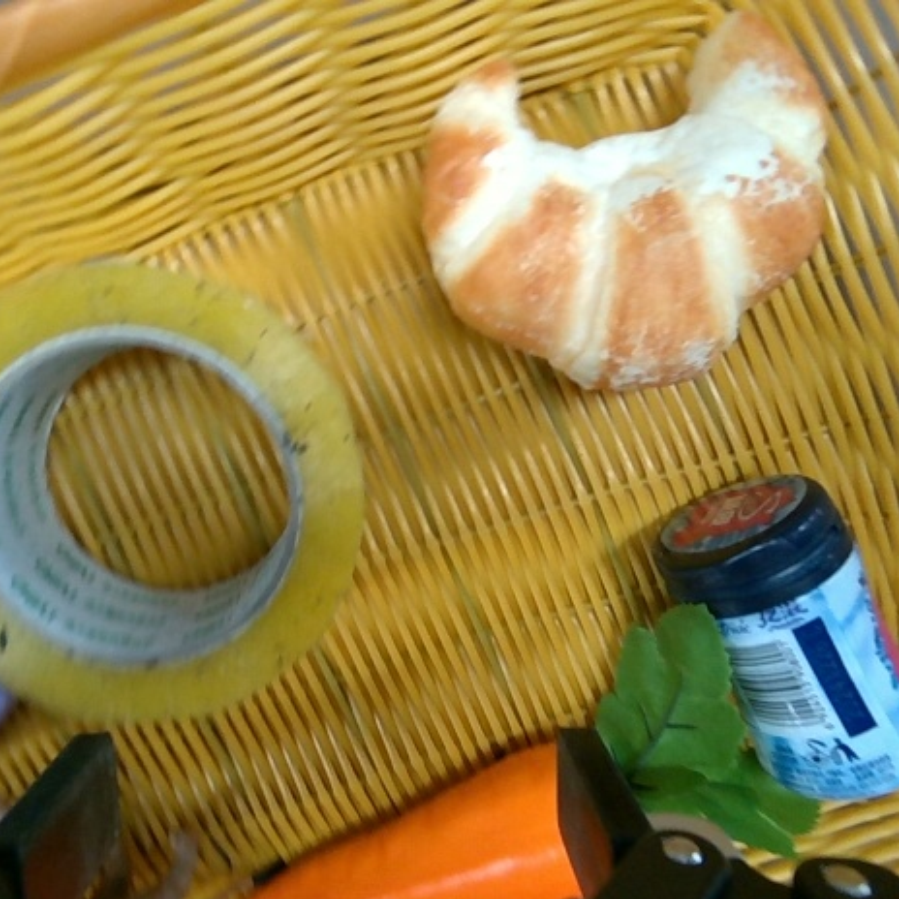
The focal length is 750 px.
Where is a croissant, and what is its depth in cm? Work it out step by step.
Position in the image: (617, 214)
Edges: (429, 254), (822, 172)
Size in pixels = sqrt((822 - 429)^2 + (254 - 172)^2) = 401 px
True size: about 9.3 cm
Depth = focal length * true size / size in pixels = 750 * 9.3 / 401 = 17.4 cm
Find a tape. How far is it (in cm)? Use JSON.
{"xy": [316, 485], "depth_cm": 17.7}
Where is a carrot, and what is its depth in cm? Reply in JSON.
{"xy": [423, 863], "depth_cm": 21.8}
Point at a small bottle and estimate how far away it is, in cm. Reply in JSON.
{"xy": [810, 630], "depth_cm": 18.8}
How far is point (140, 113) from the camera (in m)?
0.17
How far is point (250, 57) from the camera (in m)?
0.16
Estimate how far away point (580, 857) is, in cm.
13.0
